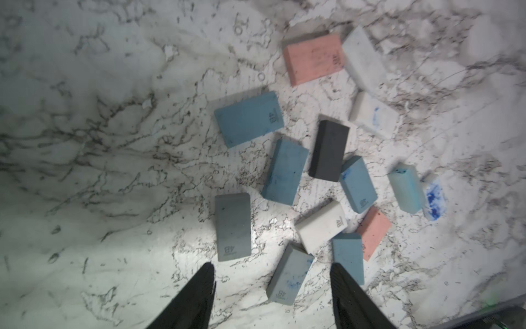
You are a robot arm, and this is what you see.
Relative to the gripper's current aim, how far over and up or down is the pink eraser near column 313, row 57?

You'd go 3.2 centimeters to the right and 9.4 centimeters up.

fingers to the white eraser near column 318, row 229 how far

7.0 centimeters away.

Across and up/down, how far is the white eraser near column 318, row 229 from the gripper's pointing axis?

The in-plane displacement from the gripper axis to the white eraser near column 318, row 229 amounts to 4.1 centimeters to the right and 2.3 centimeters down.

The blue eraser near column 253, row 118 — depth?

That's 12.3 centimeters.

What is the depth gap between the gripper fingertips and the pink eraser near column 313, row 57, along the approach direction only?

8.7 centimeters from the fingertips.

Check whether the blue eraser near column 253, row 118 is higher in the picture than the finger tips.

Yes.

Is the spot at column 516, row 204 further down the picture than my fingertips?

No.

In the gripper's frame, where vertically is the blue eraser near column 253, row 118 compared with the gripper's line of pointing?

Should be 6.0 centimeters up.

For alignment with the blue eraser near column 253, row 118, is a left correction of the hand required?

yes

